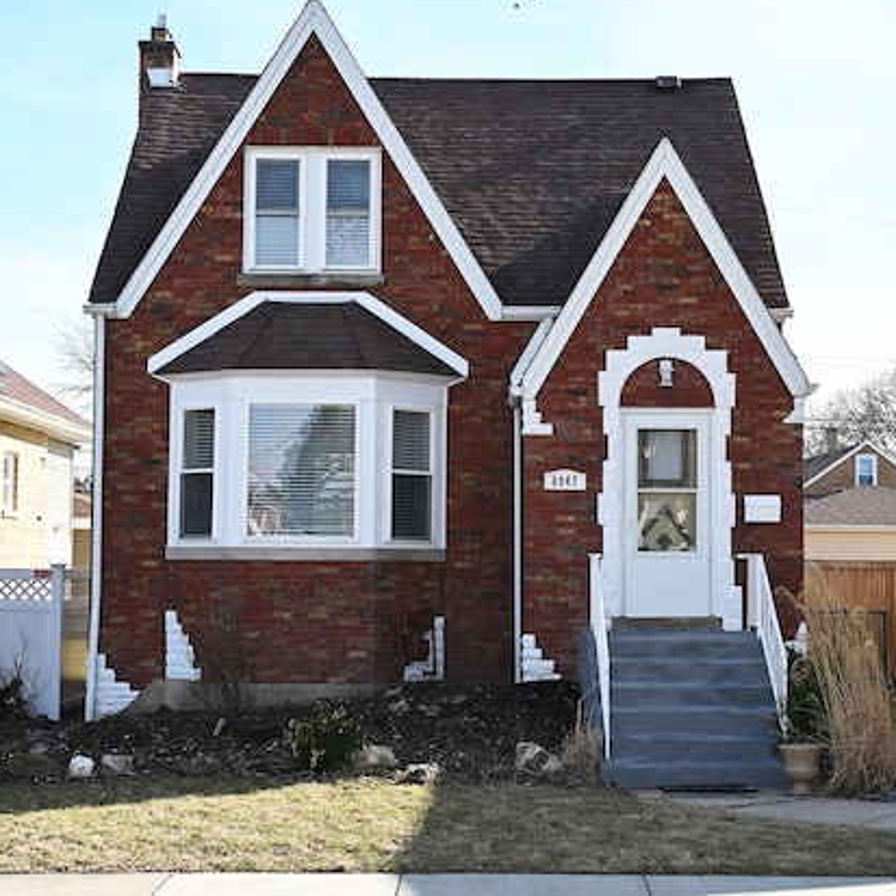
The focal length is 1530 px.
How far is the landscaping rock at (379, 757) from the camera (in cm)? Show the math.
Opposite edges: (353, 760), (399, 761)
Physical span ≈ 37.8 cm
Span in the image = √((399 − 353)² + (761 − 760)²) = 46 px
Distance = focal length × physical span / span in the image = 1530 × 37.8 / 46 = 1257.3 cm
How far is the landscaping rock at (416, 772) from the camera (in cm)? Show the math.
Opposite edges: (398, 775), (440, 775)
Physical span ≈ 34.5 cm
Span in the image = 440 − 398 = 42 px
Distance = focal length × physical span / span in the image = 1530 × 34.5 / 42 = 1256.8 cm
